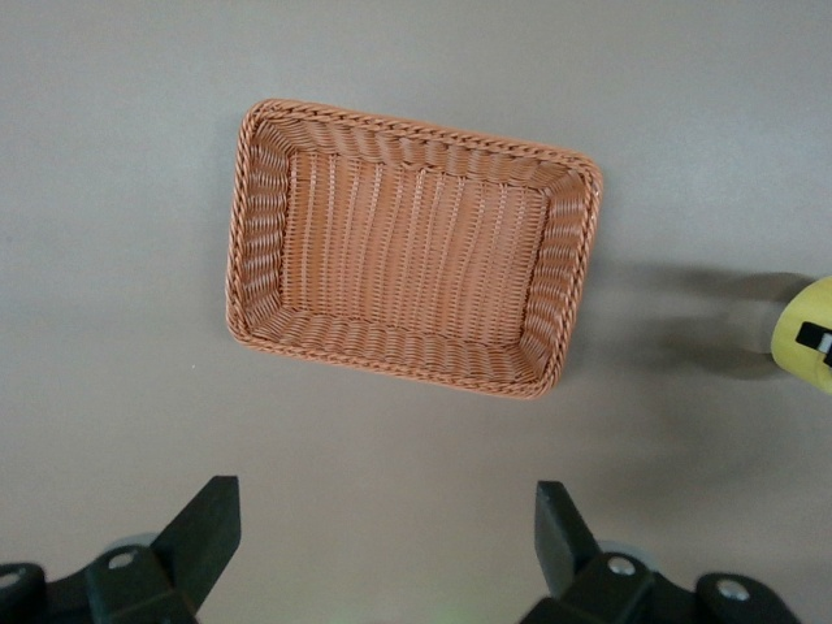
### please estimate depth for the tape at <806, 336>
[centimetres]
About 47.5cm

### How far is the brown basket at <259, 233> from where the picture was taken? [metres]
About 0.515m

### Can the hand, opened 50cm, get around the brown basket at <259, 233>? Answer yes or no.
Yes

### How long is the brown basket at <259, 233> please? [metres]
About 0.345m

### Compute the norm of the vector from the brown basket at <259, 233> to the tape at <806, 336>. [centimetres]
About 54.4cm

